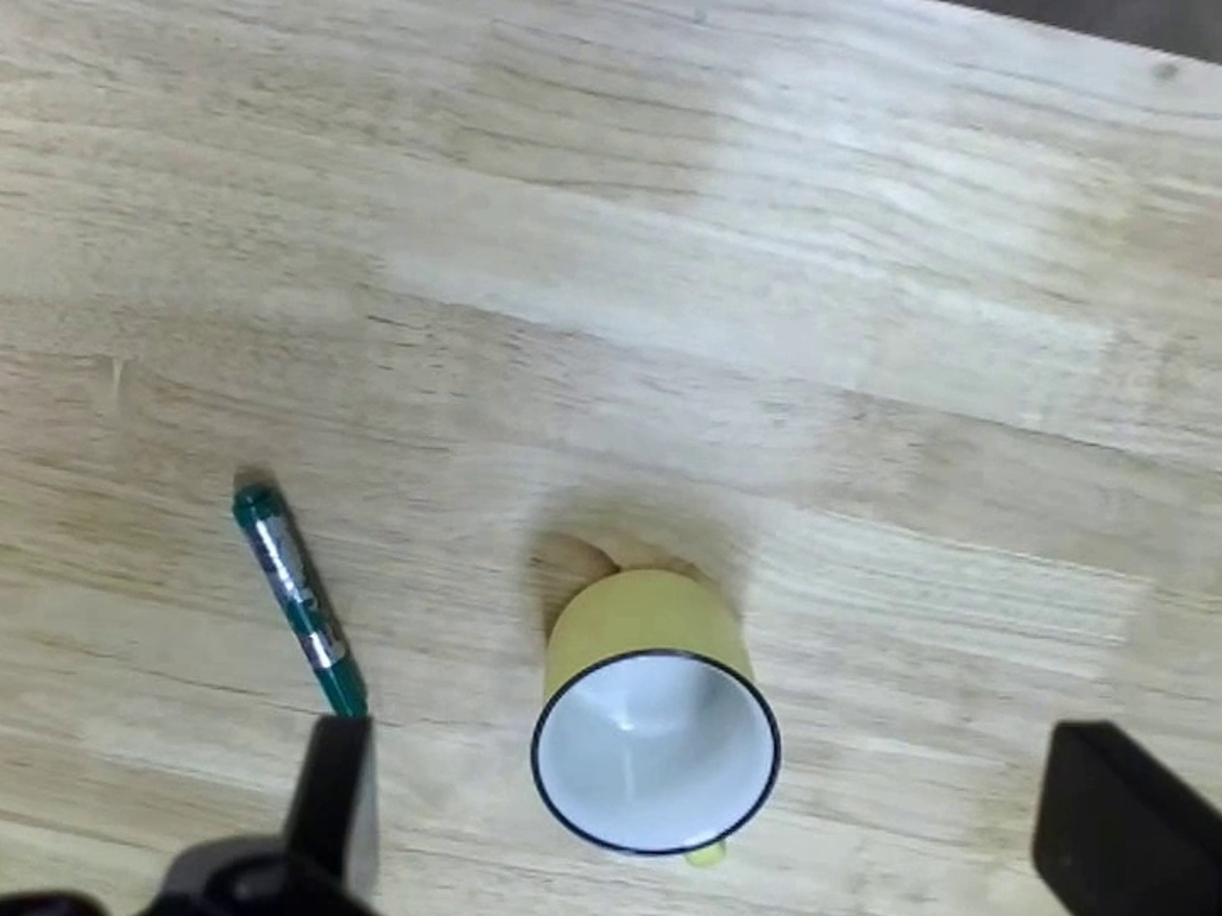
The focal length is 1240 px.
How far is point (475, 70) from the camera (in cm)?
44.8
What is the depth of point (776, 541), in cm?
52.7
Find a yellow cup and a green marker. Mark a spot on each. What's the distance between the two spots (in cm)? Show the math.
Yellow cup: pixel (653, 741), depth ≈ 55.9 cm
Green marker: pixel (262, 509), depth ≈ 51.8 cm
Gap across the image ≈ 19.7 cm
Depth gap = 55.9 − 51.8 = 4.1 cm
Distance = √(gap across the image² + depth gap²) = √(19.7² + 4.1²) = 20.1 cm
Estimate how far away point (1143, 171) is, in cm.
44.9
